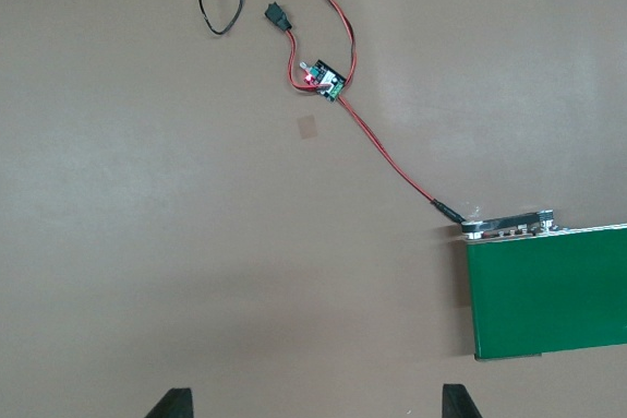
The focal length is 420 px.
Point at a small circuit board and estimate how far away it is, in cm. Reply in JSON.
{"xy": [320, 73], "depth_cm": 56.3}
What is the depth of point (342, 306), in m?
0.608
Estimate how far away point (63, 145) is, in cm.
60.0
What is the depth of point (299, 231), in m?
0.599
